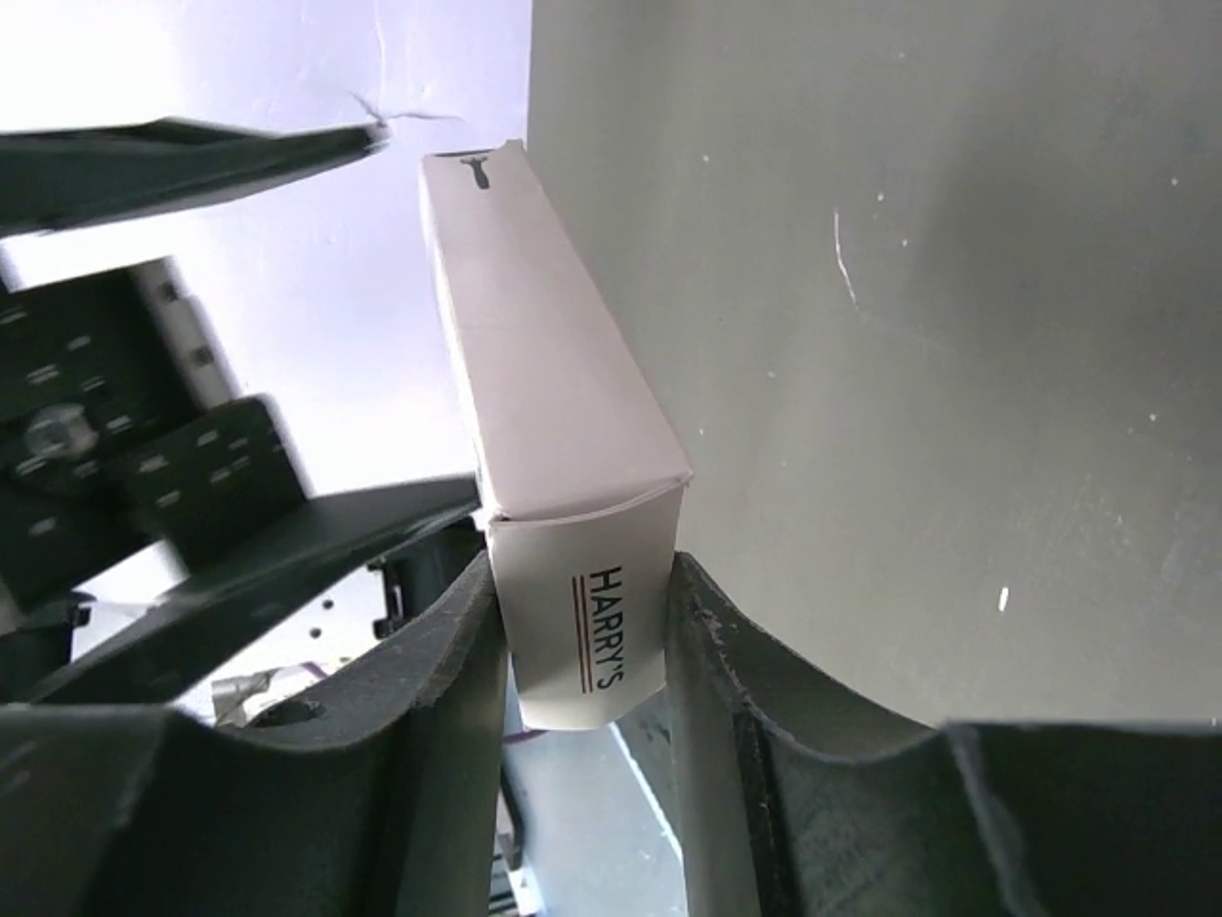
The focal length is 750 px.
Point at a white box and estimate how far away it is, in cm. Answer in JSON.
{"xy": [583, 463], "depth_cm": 11.7}
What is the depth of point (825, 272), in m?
0.296
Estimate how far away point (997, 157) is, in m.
0.219
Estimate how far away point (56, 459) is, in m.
0.185
